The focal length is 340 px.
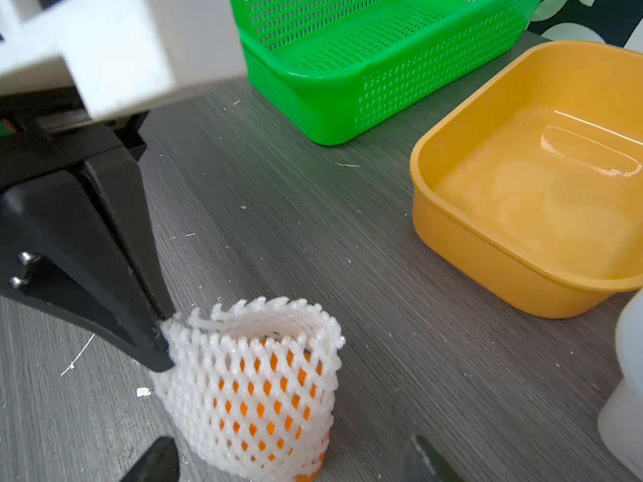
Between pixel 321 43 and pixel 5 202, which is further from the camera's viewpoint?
pixel 321 43

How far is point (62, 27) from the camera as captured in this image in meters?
0.064

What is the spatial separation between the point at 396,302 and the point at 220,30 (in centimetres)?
22.3

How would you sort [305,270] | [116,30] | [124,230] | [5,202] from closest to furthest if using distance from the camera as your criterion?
1. [116,30]
2. [5,202]
3. [124,230]
4. [305,270]

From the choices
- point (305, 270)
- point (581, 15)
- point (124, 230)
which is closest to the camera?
point (124, 230)

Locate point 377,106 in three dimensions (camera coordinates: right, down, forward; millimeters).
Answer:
(54, -126, 356)

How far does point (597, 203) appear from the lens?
1.005ft

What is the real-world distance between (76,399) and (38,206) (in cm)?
20.7

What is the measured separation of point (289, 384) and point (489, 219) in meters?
0.249

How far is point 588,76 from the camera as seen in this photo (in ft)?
1.130

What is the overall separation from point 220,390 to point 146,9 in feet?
0.358

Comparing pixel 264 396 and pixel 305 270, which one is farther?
pixel 305 270

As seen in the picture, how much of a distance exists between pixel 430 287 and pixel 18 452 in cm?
32.3

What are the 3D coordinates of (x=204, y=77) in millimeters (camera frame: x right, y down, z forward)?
(-27, -34, 77)

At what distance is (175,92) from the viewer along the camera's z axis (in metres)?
0.072

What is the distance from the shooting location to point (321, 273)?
289 mm

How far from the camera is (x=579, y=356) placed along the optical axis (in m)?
0.238

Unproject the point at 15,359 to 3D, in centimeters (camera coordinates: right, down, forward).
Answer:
(-25.5, 9.2, 26.3)

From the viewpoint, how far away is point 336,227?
0.318 meters

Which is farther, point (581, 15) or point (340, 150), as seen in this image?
point (581, 15)

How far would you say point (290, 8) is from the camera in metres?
0.470

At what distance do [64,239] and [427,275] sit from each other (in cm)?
24.4

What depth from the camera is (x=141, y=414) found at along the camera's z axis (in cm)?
23.2
